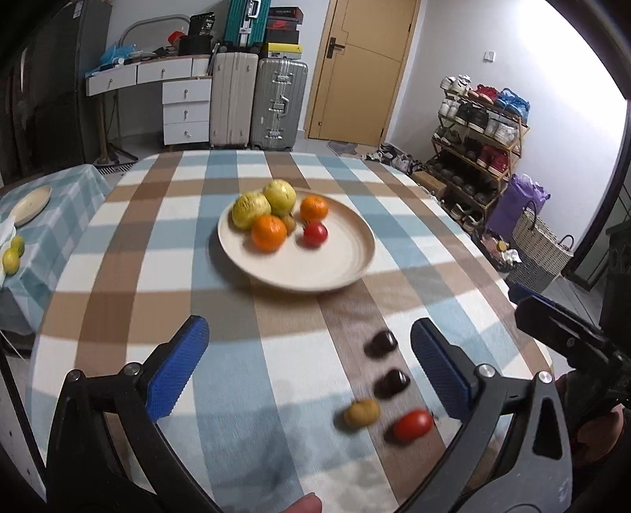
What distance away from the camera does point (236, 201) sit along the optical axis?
0.331 meters

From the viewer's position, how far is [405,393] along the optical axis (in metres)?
0.204

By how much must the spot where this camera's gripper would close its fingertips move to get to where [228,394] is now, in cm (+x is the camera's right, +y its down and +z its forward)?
(-7.2, 9.6, 4.8)

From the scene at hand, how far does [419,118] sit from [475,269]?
8.079 feet

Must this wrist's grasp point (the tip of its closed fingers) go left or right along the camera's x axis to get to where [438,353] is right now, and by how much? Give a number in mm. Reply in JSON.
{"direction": "right", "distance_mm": 49}

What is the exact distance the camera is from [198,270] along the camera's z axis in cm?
27.7

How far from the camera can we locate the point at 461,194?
156.3 cm

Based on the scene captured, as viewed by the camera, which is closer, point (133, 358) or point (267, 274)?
point (133, 358)

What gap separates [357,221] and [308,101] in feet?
7.588

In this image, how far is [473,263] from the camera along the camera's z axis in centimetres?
40.5

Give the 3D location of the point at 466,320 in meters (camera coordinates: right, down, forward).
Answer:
(0.230, 0.108, 0.291)

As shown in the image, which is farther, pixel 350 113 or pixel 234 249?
pixel 350 113

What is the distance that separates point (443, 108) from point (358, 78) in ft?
3.444

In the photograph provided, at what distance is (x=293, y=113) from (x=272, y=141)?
28.6cm

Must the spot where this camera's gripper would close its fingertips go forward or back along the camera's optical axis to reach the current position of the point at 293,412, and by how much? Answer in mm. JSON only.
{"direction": "forward", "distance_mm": 47}

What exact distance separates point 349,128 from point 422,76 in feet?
3.636

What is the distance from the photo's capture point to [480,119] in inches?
48.39

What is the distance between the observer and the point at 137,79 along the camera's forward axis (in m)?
1.150

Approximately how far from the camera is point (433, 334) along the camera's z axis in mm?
85

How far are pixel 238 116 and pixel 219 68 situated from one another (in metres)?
0.428

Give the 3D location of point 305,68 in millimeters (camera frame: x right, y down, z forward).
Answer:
(-35, -1346, 1470)

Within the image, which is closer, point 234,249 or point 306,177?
point 234,249

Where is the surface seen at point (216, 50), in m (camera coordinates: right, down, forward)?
(-0.686, -1.452, 1.245)

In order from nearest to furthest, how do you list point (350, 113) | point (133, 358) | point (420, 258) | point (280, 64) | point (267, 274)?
point (133, 358), point (267, 274), point (420, 258), point (280, 64), point (350, 113)

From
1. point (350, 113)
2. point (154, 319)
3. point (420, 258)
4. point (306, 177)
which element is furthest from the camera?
point (350, 113)

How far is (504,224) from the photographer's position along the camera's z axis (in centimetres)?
118.0

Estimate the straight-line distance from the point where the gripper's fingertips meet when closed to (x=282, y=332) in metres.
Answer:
0.125
